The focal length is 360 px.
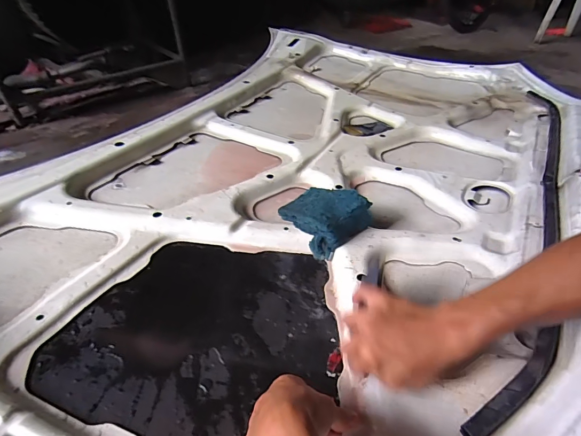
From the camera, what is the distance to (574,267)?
10.52 inches

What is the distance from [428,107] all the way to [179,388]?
967mm

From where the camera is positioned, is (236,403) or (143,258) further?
(143,258)

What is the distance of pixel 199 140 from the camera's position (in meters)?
0.90

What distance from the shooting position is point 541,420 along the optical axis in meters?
0.29

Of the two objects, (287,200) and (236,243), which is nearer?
(236,243)

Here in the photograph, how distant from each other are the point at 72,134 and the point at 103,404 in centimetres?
128.7

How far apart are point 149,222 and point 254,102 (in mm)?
599

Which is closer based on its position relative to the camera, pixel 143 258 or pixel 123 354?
pixel 123 354

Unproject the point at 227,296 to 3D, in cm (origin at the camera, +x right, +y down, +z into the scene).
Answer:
(-8.4, 10.8, 49.9)

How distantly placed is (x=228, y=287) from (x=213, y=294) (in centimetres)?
2.2

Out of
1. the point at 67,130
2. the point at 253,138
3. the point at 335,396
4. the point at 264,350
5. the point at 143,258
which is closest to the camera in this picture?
the point at 335,396

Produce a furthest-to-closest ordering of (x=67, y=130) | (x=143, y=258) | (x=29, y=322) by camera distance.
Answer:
(x=67, y=130), (x=143, y=258), (x=29, y=322)

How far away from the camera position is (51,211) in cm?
64.2

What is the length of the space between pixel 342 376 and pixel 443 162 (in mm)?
566

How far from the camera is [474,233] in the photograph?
0.54m

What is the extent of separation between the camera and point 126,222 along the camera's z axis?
62.1 centimetres

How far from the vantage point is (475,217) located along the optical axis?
1.856 ft

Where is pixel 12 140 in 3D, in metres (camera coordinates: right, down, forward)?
(-0.989, -0.278, 1.395)

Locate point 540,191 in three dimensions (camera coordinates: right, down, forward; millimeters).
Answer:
(424, -45, 562)

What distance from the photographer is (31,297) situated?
0.51 m

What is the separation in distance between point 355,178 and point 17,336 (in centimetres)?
57.7

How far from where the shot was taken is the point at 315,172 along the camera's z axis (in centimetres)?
72.9
